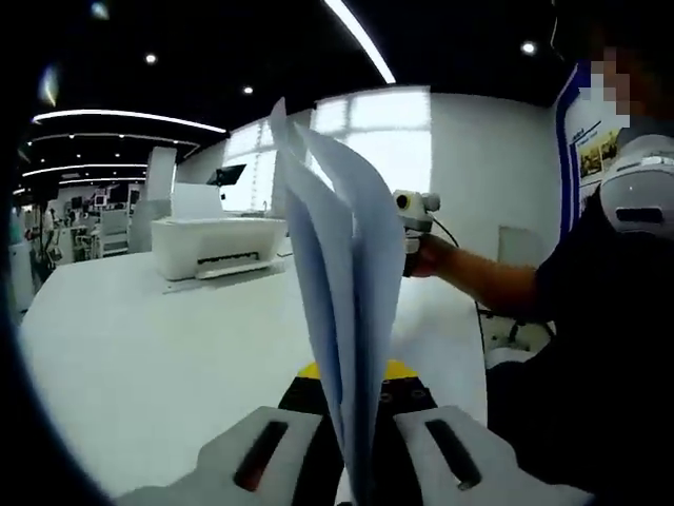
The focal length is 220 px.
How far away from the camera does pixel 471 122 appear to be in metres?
2.023

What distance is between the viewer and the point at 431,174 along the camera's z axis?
2.324 m

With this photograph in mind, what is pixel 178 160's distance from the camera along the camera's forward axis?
4725 mm

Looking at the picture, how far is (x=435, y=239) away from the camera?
14.55 inches

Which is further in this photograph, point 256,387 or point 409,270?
point 409,270

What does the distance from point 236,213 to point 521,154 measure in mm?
4533

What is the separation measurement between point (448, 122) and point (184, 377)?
292.5 cm

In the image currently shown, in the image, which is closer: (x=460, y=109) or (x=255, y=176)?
(x=460, y=109)

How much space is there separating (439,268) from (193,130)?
5.637 meters

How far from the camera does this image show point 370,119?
255.2cm

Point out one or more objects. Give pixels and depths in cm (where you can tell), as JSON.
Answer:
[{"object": "table", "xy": [149, 358]}, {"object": "white printer", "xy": [216, 248], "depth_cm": 54.0}]

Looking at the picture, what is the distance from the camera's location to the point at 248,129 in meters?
3.546

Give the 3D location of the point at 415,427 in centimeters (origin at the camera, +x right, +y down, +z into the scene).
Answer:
(1.8, 5.0, 4.7)

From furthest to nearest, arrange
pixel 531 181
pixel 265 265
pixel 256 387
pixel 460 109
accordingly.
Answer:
pixel 460 109 → pixel 531 181 → pixel 265 265 → pixel 256 387

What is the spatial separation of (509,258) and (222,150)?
5301 millimetres

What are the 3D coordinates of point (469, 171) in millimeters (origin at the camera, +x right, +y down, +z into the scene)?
(1308, -911, 2130)

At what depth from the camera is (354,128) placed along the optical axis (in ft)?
8.711

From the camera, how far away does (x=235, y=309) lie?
1.158 feet
